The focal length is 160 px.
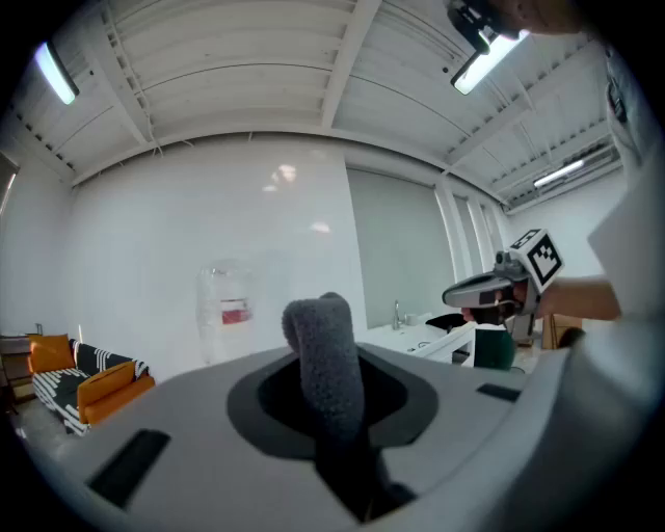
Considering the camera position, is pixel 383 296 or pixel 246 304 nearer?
pixel 246 304

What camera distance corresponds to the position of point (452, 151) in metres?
1.595

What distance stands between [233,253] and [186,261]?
0.385 metres

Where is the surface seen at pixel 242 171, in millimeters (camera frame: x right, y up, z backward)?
(-770, 814, -1136)

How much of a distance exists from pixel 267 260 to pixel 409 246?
56.23 inches

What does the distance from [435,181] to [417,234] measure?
1.081 metres

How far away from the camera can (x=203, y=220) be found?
3.258 ft

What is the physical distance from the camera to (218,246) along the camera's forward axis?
0.999 metres

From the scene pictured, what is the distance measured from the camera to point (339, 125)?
1.324 metres

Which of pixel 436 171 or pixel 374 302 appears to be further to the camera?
pixel 436 171

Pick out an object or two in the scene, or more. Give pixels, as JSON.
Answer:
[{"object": "cloth", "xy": [325, 357]}]

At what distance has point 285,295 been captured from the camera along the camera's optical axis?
1065 millimetres

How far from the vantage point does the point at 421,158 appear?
1623mm

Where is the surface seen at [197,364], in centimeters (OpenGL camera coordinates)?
(-95.6, -71.0, -80.6)

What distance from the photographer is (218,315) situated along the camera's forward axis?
52.6cm

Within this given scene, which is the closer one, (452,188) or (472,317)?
(472,317)

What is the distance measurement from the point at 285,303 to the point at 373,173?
172.7 centimetres

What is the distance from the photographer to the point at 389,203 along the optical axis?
1648 millimetres
